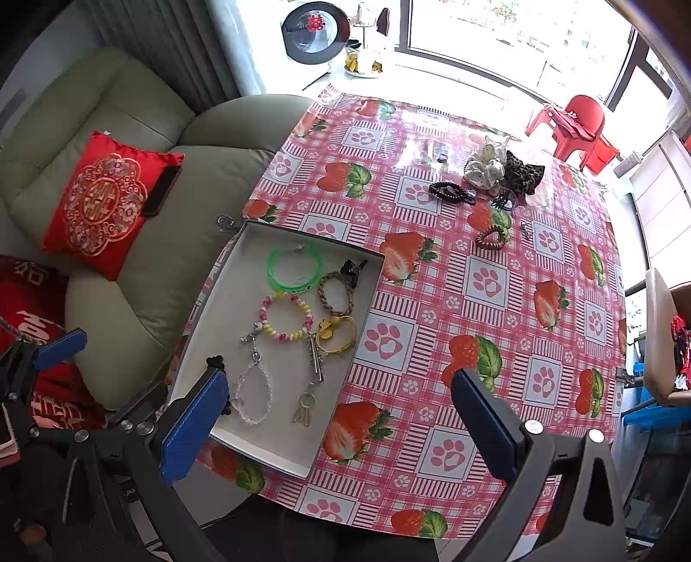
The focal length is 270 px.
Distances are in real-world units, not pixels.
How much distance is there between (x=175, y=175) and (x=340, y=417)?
0.714 metres

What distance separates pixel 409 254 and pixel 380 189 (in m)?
0.128

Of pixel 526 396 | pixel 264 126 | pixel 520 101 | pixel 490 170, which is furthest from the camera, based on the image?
pixel 520 101

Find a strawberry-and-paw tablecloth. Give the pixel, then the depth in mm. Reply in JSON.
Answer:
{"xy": [488, 281], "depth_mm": 345}

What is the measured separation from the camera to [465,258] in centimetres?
35.9

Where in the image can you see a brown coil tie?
[490,240]

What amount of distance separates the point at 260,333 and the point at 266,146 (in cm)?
48.7

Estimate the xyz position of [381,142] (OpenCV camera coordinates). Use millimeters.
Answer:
(85, -296, 454)

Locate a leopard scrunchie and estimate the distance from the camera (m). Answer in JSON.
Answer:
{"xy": [523, 173], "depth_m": 0.372}

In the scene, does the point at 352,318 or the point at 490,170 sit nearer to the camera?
the point at 352,318

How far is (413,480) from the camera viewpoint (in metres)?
0.267

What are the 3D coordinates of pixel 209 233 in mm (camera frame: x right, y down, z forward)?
(-285, -136, 527)

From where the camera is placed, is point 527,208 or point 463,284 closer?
point 463,284

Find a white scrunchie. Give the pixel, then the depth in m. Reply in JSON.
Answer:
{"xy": [486, 168], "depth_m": 0.374}

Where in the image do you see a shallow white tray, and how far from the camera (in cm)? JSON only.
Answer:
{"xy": [233, 315], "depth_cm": 35.1}

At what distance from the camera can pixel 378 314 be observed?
13.45 inches

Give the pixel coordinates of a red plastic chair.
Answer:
[579, 125]

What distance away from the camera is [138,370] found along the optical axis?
44.5 centimetres

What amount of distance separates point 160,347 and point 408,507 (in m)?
0.550

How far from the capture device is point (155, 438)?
2.49 inches

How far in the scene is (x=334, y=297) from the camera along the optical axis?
1.142 feet

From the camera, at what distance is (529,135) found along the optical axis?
48.01 inches

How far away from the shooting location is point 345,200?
1.329ft
